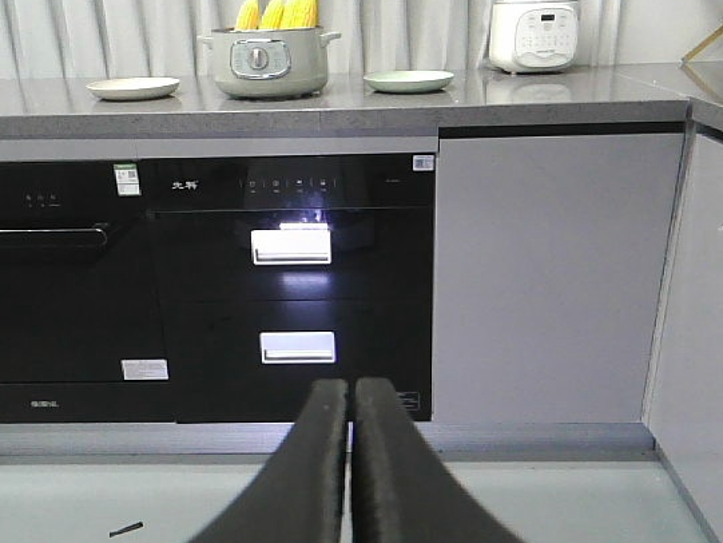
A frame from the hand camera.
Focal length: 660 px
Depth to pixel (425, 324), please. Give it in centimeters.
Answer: I'd estimate 143.0 cm.
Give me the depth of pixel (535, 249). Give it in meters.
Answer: 1.364 m.
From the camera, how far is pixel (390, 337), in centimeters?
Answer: Maybe 144.3 cm.
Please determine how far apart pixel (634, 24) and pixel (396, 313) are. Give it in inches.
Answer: 41.6 in or so.
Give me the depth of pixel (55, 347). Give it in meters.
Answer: I'd say 1.484 m.
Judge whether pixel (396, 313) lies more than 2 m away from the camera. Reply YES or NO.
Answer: NO
